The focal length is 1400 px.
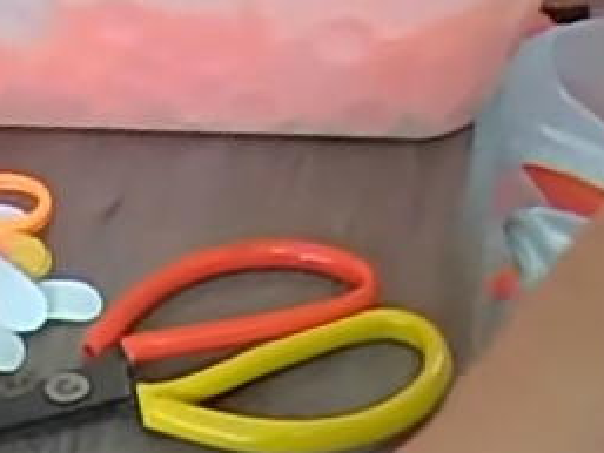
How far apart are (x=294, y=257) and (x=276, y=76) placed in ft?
0.234

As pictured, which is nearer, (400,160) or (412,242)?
(412,242)

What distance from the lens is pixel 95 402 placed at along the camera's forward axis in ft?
1.271

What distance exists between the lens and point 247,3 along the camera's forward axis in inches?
17.78

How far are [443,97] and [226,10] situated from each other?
0.086 meters

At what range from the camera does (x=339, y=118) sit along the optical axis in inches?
19.64

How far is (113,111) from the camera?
499mm

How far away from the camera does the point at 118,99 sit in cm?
49.5

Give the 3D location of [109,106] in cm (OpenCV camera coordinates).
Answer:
(-6.9, -4.3, 49.7)

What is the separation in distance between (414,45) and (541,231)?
0.108 meters

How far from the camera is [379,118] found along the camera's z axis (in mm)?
500

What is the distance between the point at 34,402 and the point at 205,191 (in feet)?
0.425

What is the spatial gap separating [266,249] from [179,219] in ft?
0.136

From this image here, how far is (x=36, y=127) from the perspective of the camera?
0.504 metres

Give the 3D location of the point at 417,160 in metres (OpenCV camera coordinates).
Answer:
(0.041, -0.024, 0.510)

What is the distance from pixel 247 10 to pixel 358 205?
77mm

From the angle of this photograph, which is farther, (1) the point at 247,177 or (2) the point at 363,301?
(1) the point at 247,177

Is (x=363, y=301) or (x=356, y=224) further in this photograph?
(x=356, y=224)

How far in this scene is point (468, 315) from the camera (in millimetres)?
434

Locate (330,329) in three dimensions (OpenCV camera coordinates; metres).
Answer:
(0.008, 0.030, 0.417)

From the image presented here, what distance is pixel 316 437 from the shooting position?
380 mm
